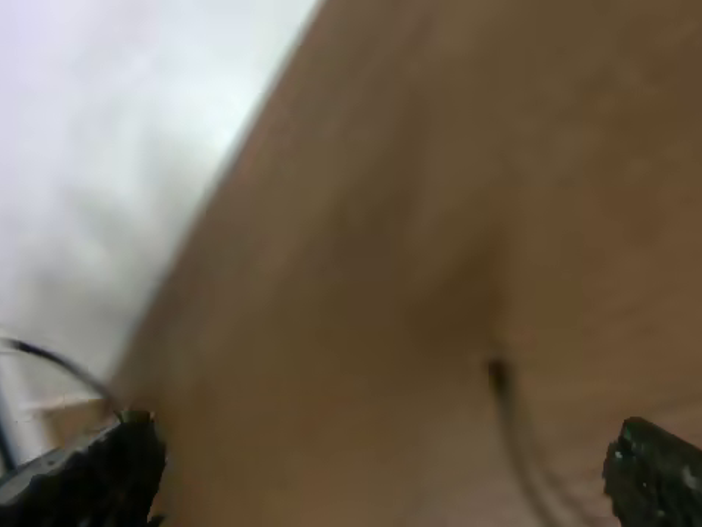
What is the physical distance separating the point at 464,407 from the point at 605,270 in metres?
0.126

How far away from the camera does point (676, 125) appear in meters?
0.209

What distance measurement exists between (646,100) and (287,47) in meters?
0.309

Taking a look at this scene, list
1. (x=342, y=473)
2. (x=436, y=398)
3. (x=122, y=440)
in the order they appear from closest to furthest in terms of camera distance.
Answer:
(x=122, y=440) < (x=436, y=398) < (x=342, y=473)

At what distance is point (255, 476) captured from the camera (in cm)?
50.3

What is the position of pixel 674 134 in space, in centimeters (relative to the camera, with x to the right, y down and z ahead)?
(15.1, -6.0, 21.0)

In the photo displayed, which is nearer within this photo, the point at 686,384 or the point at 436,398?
the point at 686,384

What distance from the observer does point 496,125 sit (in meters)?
0.281

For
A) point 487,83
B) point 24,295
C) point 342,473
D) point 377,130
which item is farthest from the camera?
point 24,295

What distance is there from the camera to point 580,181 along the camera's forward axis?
244 mm

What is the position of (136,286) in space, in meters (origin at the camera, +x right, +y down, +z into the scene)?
(-0.287, 0.031, 0.666)

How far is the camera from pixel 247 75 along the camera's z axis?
43.7 centimetres

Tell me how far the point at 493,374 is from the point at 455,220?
0.100 m

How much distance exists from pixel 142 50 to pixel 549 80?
0.307 metres

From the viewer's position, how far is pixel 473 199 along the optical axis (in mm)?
295

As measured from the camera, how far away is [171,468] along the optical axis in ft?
2.190

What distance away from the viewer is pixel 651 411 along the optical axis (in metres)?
0.220

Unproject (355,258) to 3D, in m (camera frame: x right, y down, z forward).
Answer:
(0.004, -0.004, 0.379)

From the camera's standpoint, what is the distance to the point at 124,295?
0.673 metres

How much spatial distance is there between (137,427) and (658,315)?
22.5cm

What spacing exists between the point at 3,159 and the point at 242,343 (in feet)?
0.866

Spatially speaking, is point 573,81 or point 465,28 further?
point 465,28

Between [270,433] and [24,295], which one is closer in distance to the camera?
[270,433]
